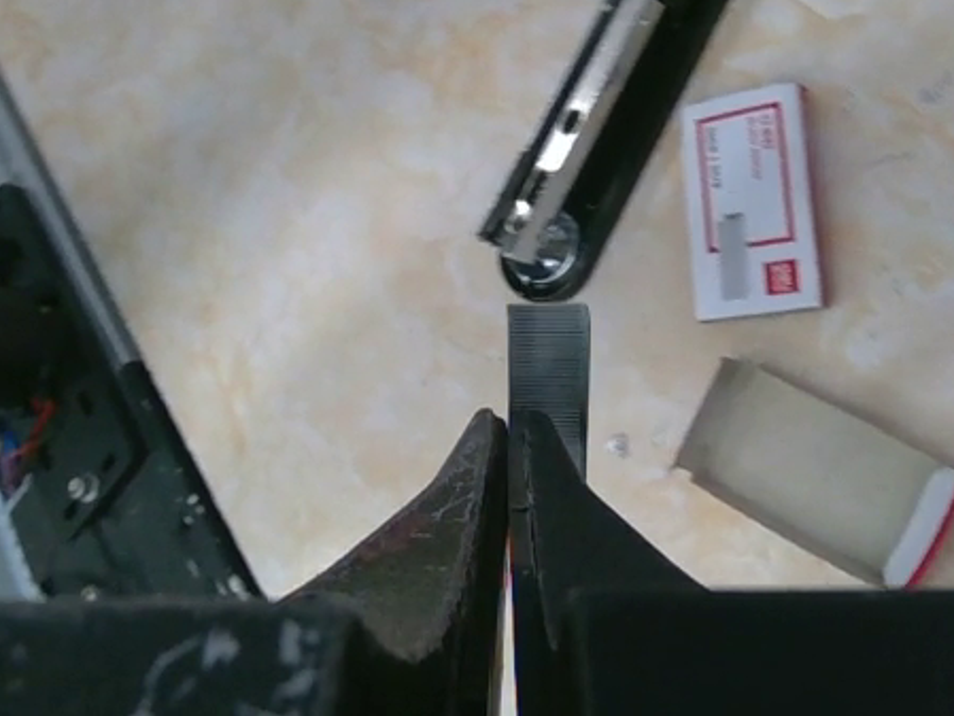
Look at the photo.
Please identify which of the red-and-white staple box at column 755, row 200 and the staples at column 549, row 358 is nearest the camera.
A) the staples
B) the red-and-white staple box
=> A)
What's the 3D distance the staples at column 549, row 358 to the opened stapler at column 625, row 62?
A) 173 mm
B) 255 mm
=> A)
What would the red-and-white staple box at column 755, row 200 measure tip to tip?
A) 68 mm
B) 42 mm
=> A)
